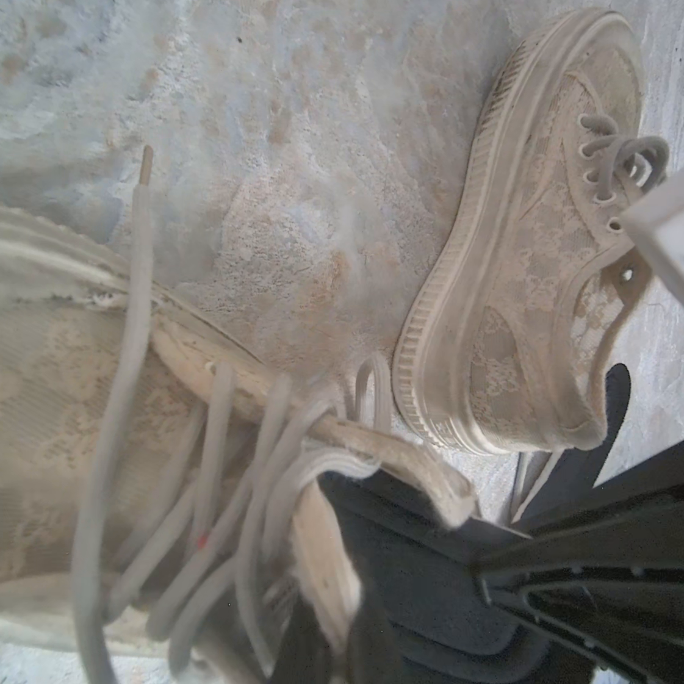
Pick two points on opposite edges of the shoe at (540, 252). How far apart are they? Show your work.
Actual span ≈ 21.6 cm
Edge pixels: (482, 453), (610, 11)
Span in pixels = sqrt((610 - 482)^2 + (453 - 11)^2) = 460 px
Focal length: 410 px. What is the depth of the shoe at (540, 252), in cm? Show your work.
Depth = focal length * actual span / span in pixels = 410 * 21.6 / 460 = 19.3 cm
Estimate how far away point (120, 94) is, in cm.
13.6
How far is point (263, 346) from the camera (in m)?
0.171
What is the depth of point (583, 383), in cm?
18.8
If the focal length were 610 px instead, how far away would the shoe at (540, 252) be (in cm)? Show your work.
Depth = focal length * actual span / span in pixels = 610 * 21.6 / 460 = 28.6 cm
